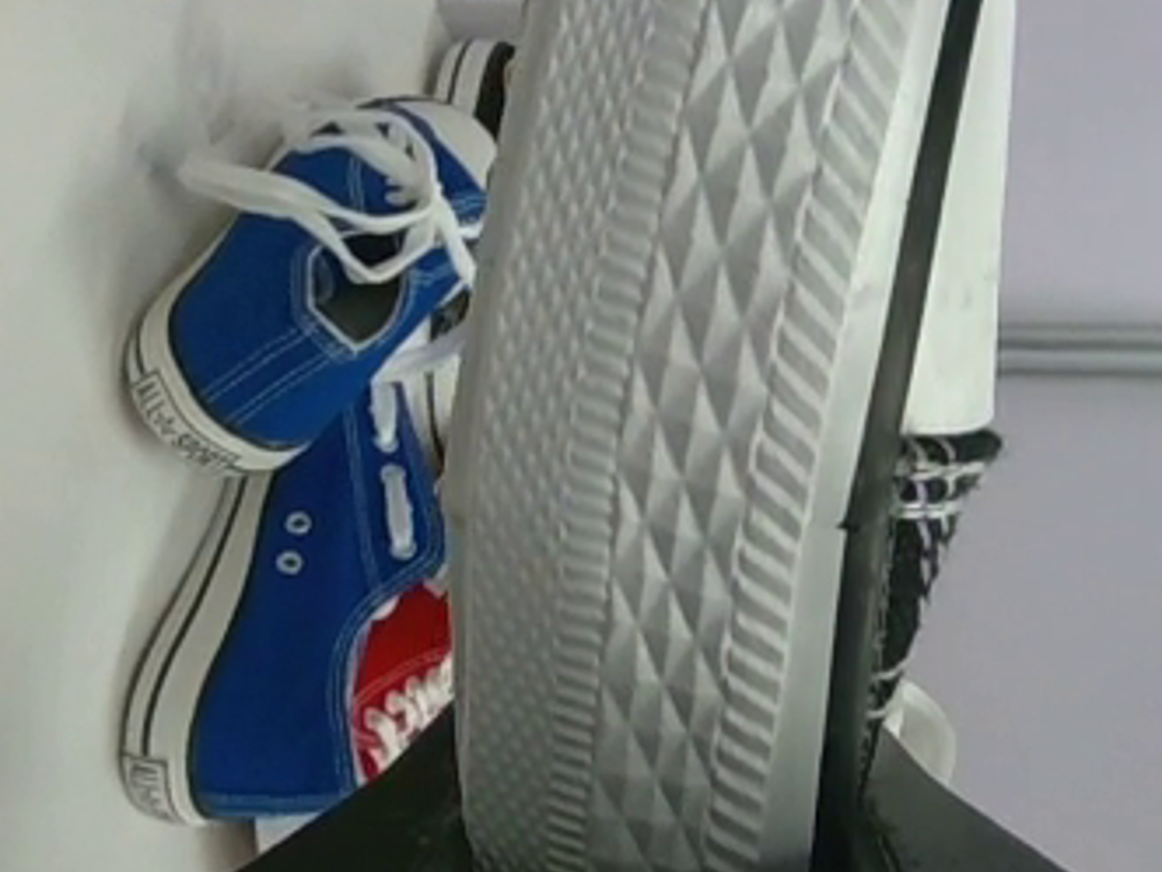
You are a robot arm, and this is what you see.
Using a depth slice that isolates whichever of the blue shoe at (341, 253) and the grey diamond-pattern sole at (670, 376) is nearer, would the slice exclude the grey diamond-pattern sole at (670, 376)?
no
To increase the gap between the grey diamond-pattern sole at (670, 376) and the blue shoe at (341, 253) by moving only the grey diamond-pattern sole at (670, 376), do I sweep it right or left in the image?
right
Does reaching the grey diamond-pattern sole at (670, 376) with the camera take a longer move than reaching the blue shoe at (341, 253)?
no
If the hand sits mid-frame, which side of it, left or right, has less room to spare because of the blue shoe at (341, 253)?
left
